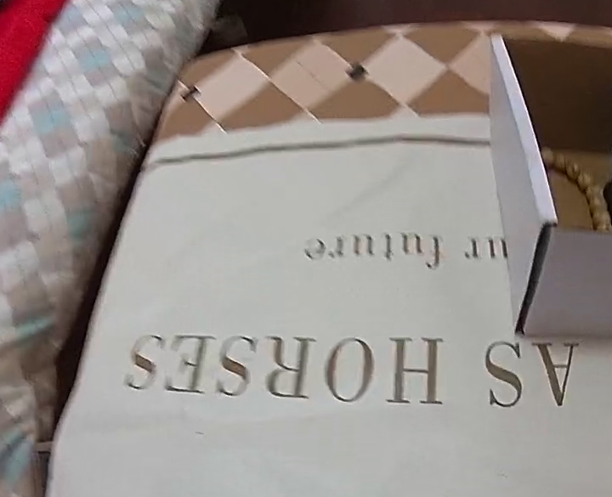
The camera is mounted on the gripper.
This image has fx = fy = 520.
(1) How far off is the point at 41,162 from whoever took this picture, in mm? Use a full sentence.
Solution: The estimated depth of the point at 41,162 from the camera is 353 millimeters.
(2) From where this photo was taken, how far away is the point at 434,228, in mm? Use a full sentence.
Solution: The z-distance from the camera to the point at 434,228 is 250 millimeters.
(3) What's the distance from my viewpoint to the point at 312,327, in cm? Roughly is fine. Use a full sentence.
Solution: Relative to the camera, the point at 312,327 sits at a depth of 23 centimeters.
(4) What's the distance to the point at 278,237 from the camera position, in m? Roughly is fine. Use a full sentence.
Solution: The estimated depth of the point at 278,237 from the camera is 0.27 meters.
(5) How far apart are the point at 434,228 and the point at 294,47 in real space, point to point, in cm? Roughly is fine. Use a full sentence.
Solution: The point at 294,47 lies at a distance from the point at 434,228 of about 20 centimeters.
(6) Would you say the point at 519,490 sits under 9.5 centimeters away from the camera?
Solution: nope
